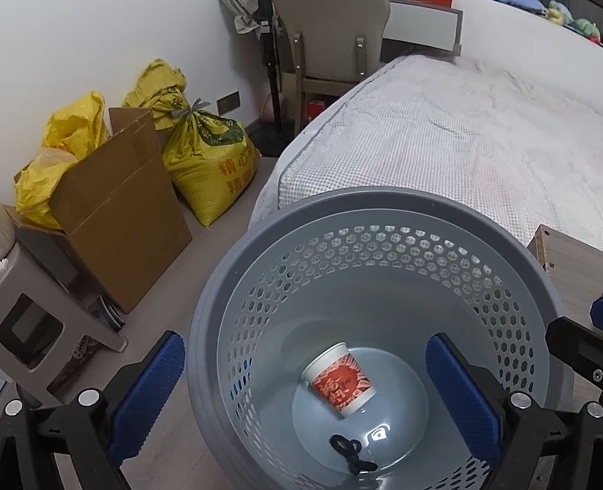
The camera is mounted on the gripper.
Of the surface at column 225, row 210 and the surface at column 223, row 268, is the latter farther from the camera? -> nope
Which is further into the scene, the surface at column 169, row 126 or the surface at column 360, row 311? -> the surface at column 169, row 126
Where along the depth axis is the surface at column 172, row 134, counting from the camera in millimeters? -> approximately 1069 mm
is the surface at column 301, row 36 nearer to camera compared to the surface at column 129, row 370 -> nope
